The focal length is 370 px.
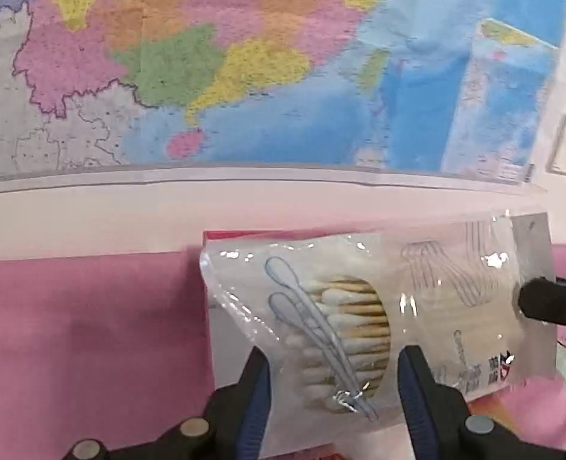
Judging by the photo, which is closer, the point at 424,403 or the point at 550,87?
the point at 424,403

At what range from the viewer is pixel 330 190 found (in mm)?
385

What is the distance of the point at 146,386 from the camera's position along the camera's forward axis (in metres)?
0.30

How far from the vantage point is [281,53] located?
0.991 feet

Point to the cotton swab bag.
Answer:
(381, 325)

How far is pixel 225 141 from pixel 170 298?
0.562ft

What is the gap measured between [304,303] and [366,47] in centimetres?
27.9

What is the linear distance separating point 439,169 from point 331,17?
20.8 centimetres

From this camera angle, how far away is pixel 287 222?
0.40m

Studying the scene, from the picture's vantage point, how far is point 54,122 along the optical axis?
0.30m

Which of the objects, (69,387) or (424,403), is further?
(69,387)

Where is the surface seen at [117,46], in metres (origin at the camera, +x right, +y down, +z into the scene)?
(-0.150, -0.162, 0.274)

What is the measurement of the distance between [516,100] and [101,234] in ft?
1.60

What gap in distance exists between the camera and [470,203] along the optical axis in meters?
0.42

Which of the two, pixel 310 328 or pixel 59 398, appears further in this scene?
pixel 59 398

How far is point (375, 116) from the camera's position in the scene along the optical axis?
1.133ft

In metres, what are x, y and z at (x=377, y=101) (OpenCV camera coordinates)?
(0.088, -0.126, 0.336)

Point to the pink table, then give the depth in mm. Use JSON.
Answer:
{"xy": [68, 343], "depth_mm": 337}

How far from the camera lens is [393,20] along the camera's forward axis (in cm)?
29.3
